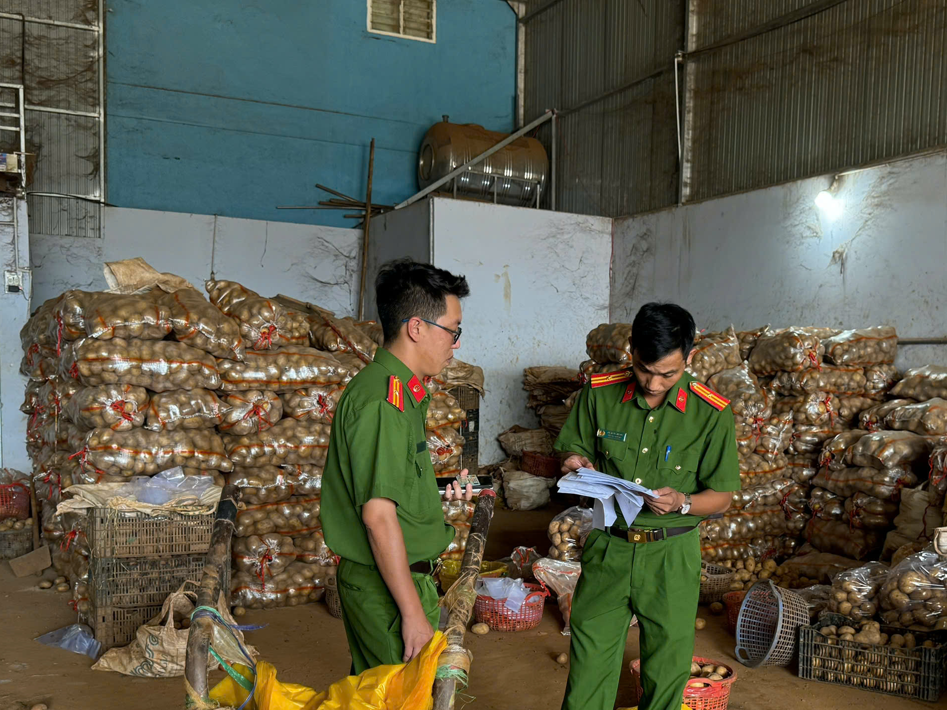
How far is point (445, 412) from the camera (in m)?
6.227
